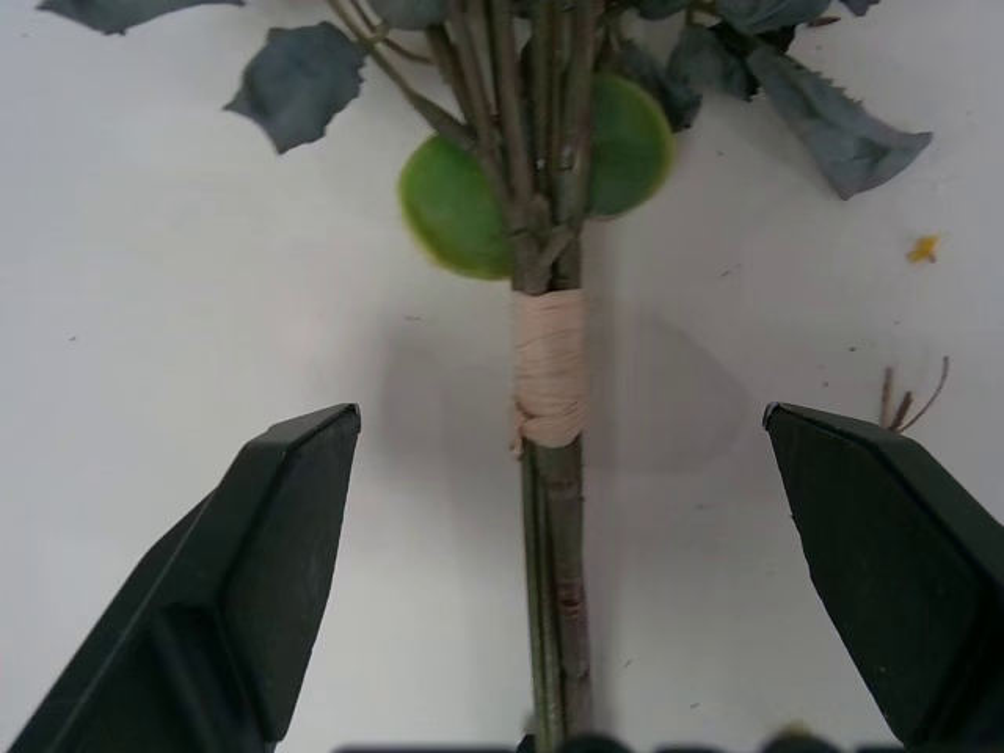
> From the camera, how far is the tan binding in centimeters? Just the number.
10.6
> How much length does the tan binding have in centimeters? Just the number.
2.7
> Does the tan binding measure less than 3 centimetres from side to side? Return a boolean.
true
